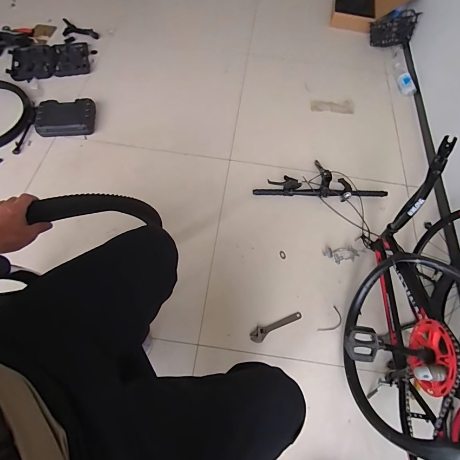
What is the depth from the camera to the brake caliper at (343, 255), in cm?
115.3
